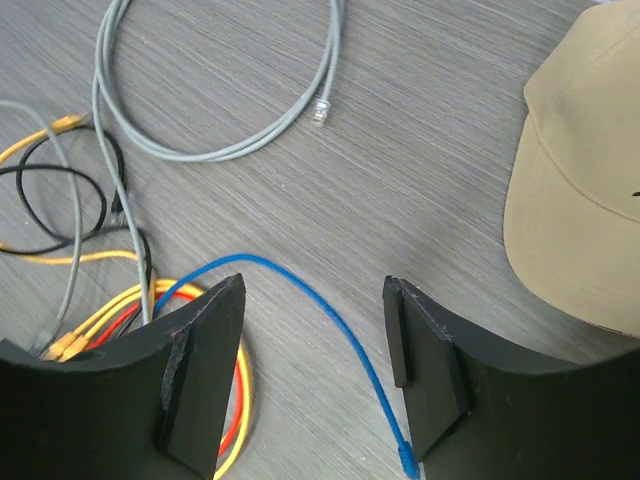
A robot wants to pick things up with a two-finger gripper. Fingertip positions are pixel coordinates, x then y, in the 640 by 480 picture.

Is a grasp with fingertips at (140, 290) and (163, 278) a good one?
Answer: No

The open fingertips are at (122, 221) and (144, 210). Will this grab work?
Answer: Yes

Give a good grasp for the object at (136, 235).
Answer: [[122, 220], [143, 210]]

